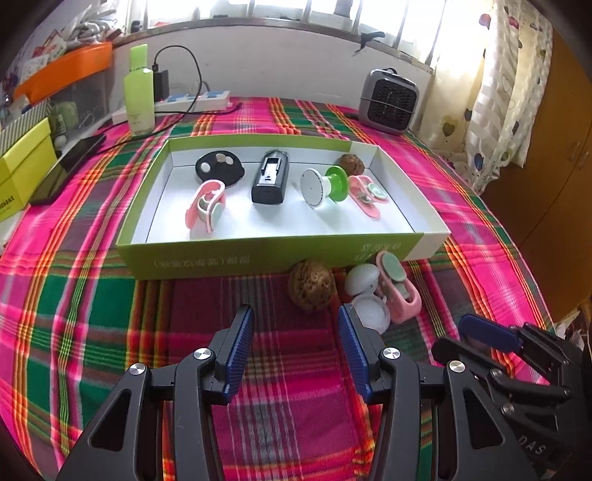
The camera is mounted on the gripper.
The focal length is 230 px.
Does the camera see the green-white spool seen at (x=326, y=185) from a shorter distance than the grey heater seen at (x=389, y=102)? yes
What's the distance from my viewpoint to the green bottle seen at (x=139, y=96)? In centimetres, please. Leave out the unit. 21.9
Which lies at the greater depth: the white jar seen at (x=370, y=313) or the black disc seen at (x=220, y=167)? black disc
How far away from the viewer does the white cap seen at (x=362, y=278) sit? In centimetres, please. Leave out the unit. 13.5
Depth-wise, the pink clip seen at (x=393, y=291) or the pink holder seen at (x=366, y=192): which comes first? pink clip
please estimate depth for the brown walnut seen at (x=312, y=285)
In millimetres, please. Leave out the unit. 120
